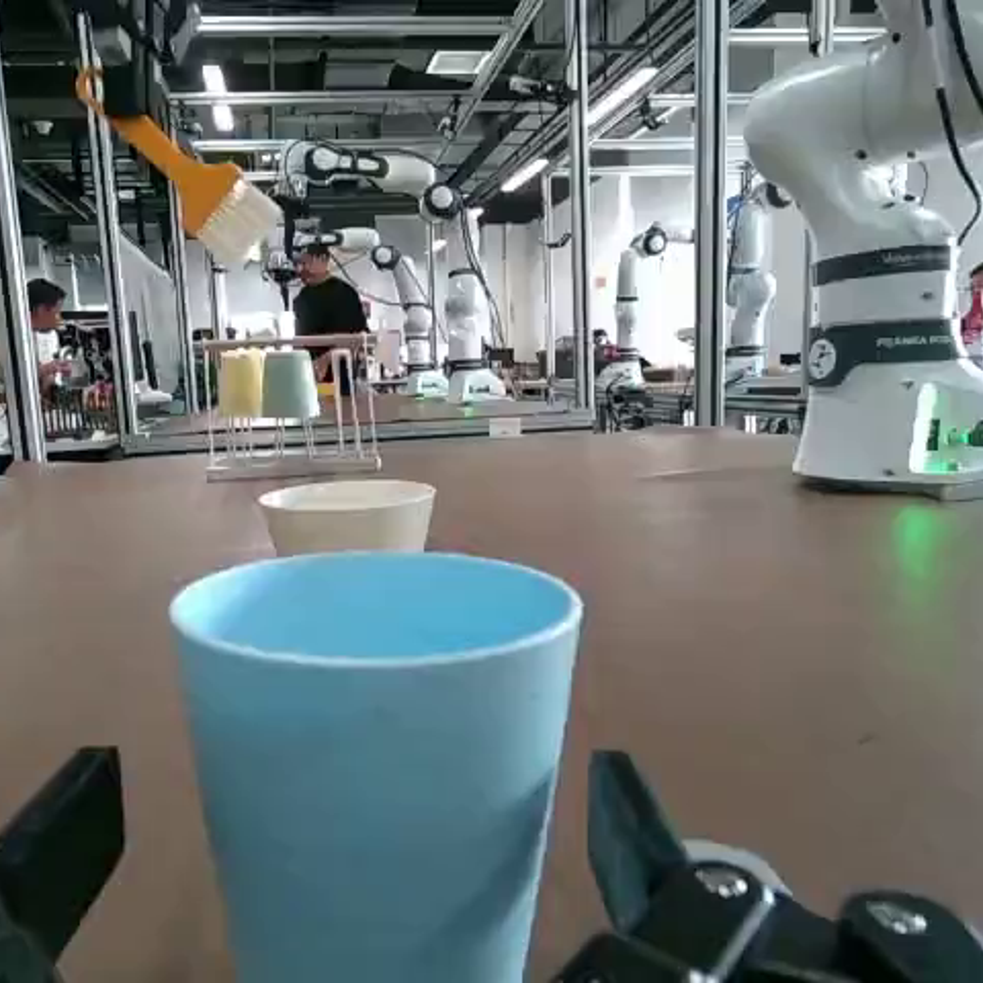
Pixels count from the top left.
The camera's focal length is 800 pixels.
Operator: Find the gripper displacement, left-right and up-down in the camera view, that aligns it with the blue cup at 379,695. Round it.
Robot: right 0 in; up 1 in
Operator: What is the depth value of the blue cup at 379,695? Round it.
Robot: 5 in
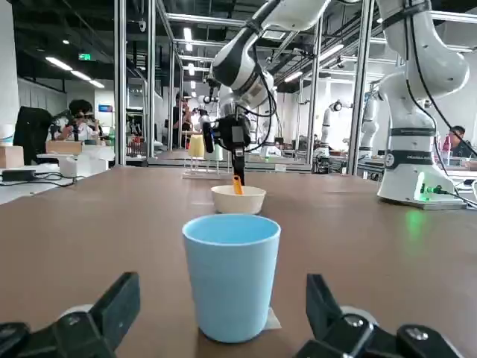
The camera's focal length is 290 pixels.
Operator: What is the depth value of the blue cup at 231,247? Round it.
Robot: 8 in
